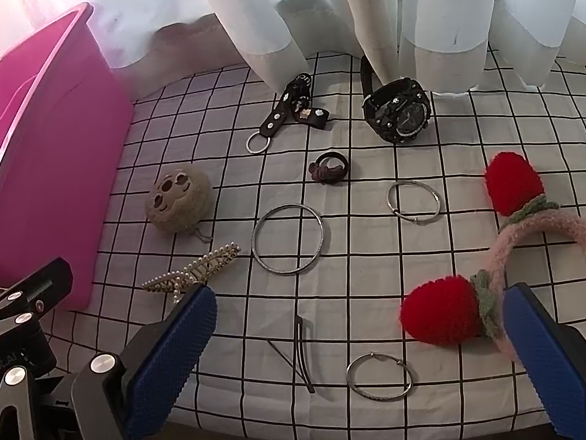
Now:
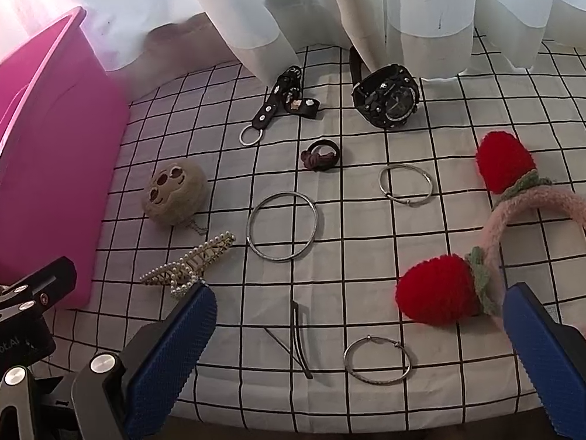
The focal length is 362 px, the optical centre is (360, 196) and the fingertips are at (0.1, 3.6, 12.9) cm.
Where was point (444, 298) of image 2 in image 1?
[448, 319]
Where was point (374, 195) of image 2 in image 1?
[381, 211]
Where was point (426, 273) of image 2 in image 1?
[431, 293]
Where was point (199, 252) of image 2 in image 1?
[204, 262]
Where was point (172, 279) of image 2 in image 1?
[175, 288]
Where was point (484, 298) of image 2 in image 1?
[488, 321]
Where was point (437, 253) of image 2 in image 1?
[442, 273]
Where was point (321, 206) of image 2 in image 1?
[328, 220]
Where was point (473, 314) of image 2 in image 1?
[475, 335]
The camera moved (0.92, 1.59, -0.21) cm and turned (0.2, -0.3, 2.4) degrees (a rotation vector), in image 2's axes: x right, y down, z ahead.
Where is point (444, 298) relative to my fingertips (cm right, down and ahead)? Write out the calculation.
Same point in image 1: (448, 319)
Lens distortion: too large to triangulate
Depth by eye: about 26.3 cm
Right of the camera: about 6.4 cm
Down from the camera: about 7.8 cm
From the fingertips = (right, down, depth) - fingertips = (6.4, 7.8, 26.3) - (0.1, 3.6, 12.9) = (6.3, 4.2, 13.4) cm
Would closing now pinch that exact spot? no
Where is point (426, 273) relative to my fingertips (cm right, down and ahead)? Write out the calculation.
Same point in image 1: (431, 293)
Lens distortion: too large to triangulate
Depth by eye: about 27.5 cm
Right of the camera: about 5.1 cm
Down from the camera: about 6.1 cm
From the fingertips = (right, down, depth) - fingertips = (5.1, 6.1, 27.5) - (0.1, 3.6, 12.9) = (5.0, 2.5, 14.6) cm
Would closing now pinch that exact spot? no
